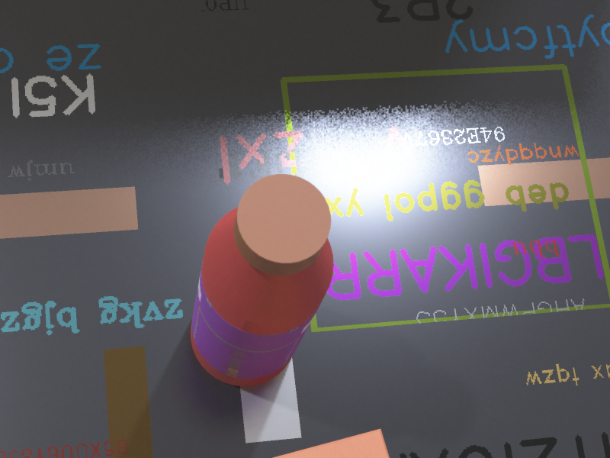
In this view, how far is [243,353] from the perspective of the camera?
0.452 m

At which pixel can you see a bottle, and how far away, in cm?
(262, 280), 39.1 cm

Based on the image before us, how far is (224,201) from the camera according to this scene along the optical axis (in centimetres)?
53.2

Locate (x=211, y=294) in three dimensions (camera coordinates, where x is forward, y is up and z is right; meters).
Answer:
(0.415, -0.023, -0.033)

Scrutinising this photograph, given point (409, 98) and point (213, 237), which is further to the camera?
point (409, 98)

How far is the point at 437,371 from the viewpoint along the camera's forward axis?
51.9 cm

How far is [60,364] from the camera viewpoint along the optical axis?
498 mm

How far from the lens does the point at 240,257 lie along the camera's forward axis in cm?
39.1

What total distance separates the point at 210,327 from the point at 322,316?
3.35 inches

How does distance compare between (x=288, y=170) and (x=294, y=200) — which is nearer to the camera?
(x=294, y=200)

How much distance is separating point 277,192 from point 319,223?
0.017 metres

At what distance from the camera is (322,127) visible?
0.550m

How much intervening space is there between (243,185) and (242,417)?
0.343 ft

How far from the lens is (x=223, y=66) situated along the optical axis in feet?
1.818

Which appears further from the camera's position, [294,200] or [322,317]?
[322,317]

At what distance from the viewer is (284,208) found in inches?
14.88

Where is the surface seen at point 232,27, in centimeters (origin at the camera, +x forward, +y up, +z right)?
(56.1, 9.5, -3.4)

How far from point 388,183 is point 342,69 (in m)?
0.060
